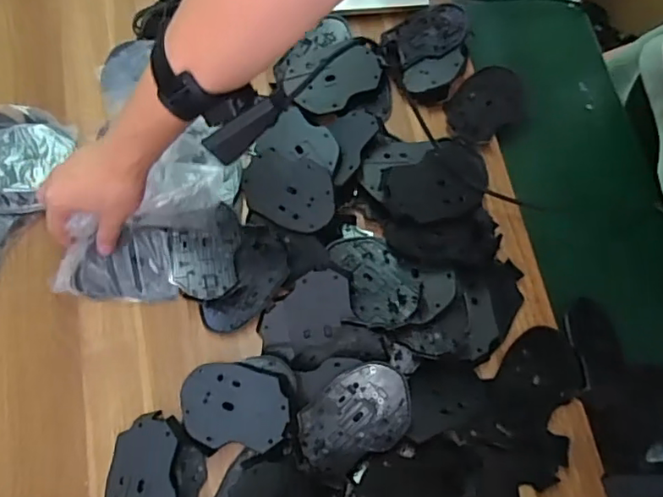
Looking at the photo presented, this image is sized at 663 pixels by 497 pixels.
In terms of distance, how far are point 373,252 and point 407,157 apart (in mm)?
119

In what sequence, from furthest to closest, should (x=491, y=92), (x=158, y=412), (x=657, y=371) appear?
(x=491, y=92) > (x=657, y=371) > (x=158, y=412)

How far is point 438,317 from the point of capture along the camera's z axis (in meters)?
0.56

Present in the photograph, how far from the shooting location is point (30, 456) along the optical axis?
54.4cm

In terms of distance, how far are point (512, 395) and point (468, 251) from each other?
0.489ft

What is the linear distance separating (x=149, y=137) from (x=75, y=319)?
250 millimetres

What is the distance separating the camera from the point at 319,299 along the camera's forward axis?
56.2 centimetres

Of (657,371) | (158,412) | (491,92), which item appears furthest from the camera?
(491,92)

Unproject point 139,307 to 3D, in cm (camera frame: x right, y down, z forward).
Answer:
(-20.0, 6.1, 59.2)

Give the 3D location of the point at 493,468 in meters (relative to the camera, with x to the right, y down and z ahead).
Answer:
(0.156, 0.212, 0.553)

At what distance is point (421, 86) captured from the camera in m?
0.65

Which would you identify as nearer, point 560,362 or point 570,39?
point 560,362

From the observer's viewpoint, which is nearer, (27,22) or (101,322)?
(101,322)

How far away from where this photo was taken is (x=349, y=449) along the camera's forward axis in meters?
0.51

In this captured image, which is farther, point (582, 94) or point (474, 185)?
point (582, 94)

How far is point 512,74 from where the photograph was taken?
2.302ft

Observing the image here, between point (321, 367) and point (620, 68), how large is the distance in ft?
1.94

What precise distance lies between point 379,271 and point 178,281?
205mm

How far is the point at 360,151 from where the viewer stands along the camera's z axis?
61.0 centimetres

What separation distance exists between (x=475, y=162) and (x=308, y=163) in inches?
7.45

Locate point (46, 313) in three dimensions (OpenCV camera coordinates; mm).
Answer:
(-297, 67, 591)

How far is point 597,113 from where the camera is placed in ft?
2.35

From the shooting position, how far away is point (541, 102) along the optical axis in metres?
0.70
